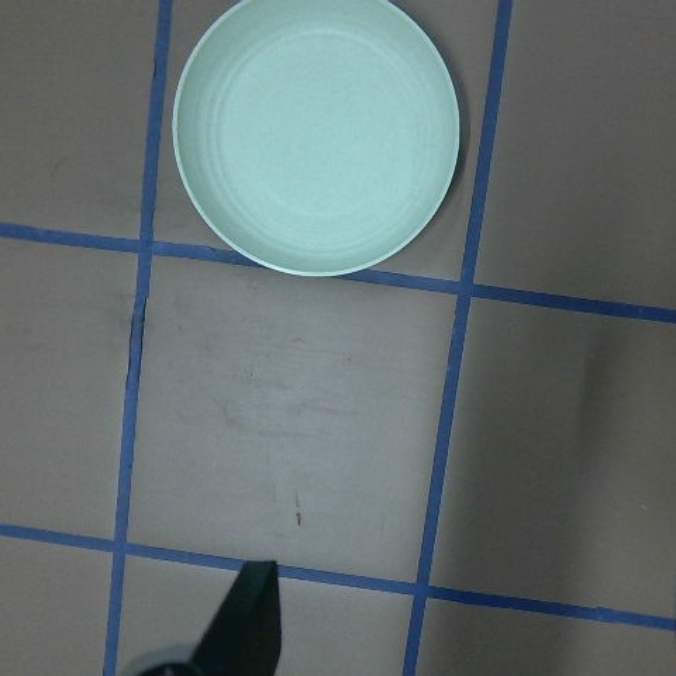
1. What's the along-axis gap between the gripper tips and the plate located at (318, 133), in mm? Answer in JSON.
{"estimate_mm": 334}
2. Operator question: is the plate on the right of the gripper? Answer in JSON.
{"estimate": false}
